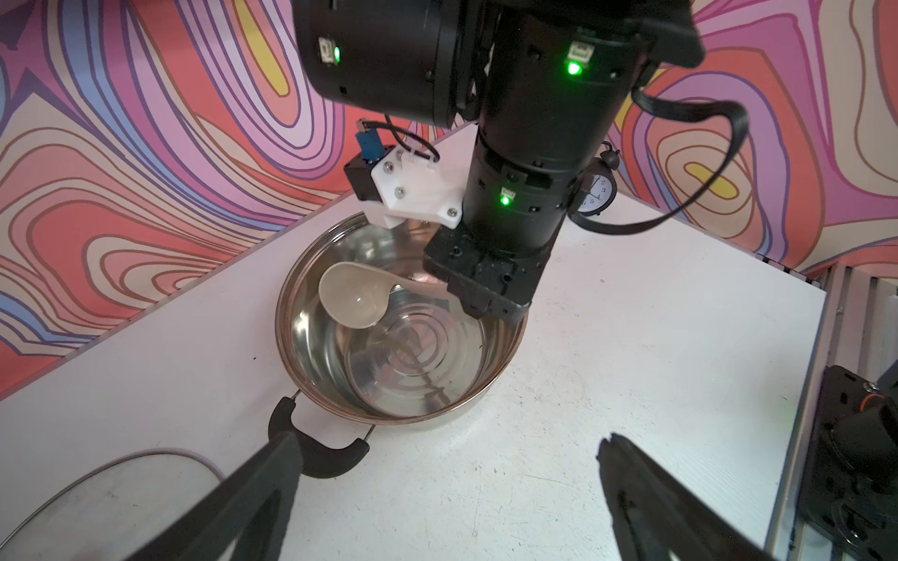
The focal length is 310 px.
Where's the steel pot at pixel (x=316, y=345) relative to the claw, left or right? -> left
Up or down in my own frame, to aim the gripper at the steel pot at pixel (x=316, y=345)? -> down
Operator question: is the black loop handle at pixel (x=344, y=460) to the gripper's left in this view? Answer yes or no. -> yes
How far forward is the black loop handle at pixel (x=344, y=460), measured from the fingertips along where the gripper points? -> 0.095 metres
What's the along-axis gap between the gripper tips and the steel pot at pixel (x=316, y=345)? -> 0.218 metres
